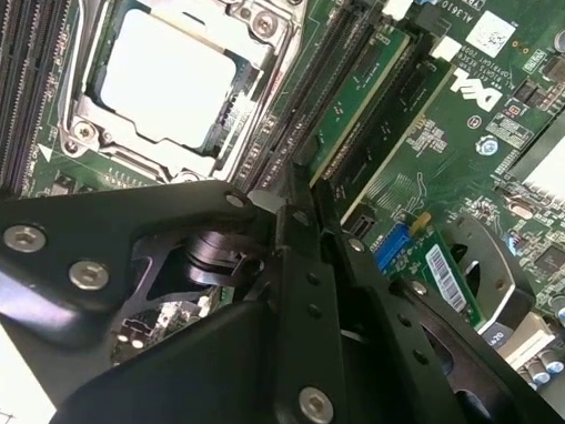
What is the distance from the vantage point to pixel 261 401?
0.220 feet

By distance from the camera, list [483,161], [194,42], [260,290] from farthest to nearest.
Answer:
[483,161] > [194,42] > [260,290]

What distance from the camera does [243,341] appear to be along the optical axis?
3.14 inches

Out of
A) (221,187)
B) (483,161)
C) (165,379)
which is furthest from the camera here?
(483,161)

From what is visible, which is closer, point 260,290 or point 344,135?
point 260,290

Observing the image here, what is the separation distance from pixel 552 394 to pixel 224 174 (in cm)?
20.4

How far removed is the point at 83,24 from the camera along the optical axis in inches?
6.14

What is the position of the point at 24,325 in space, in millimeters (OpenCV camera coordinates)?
(-41, 18, 68)

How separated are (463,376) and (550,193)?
0.10 m

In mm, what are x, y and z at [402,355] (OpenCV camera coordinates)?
(23, 27, 84)

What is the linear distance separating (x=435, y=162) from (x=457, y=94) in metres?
0.03

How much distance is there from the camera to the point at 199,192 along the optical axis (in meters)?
0.11

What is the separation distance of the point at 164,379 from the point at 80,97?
0.448 feet

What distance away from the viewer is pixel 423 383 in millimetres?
80

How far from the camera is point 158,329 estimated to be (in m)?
0.23

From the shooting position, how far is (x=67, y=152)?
0.602ft

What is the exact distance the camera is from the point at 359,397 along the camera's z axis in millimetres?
79

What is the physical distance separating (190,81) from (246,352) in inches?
4.49

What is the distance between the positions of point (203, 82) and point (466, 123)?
102 mm

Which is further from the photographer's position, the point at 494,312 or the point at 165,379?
the point at 494,312

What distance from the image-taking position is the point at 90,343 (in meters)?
0.07

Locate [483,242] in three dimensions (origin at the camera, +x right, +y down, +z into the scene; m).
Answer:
(0.067, 0.010, 0.147)
